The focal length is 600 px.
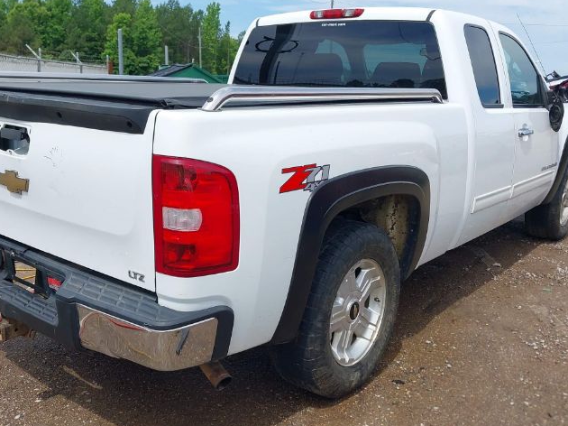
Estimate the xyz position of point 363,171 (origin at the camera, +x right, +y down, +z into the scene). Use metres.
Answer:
(0.37, -0.19, 2.85)

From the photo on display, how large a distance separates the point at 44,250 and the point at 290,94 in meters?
1.30

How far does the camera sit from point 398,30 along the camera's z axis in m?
4.04

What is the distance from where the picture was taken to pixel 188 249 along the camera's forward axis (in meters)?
2.20

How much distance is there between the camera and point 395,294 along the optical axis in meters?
3.39

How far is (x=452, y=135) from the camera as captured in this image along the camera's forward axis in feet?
11.9

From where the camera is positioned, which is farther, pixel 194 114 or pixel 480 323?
pixel 480 323

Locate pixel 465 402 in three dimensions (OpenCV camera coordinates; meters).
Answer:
(0.96, 1.00, 3.27)

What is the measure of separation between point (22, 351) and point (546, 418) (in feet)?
9.75

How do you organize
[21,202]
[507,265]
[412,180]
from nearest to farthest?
[21,202] → [412,180] → [507,265]

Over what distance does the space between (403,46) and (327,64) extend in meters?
0.54

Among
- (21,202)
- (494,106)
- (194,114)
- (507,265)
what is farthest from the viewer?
(507,265)

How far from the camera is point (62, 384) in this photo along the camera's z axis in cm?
325

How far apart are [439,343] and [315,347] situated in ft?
4.74

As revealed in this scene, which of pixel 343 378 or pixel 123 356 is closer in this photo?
pixel 123 356

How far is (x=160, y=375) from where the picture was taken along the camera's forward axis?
339 cm

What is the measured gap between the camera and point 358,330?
128 inches

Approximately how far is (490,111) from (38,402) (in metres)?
3.28

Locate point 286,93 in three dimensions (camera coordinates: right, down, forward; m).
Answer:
(0.01, -0.51, 2.60)

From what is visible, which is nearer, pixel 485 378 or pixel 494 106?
pixel 485 378

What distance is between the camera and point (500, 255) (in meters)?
5.89

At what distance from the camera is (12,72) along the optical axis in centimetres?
377

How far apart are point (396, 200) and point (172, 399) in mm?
1645
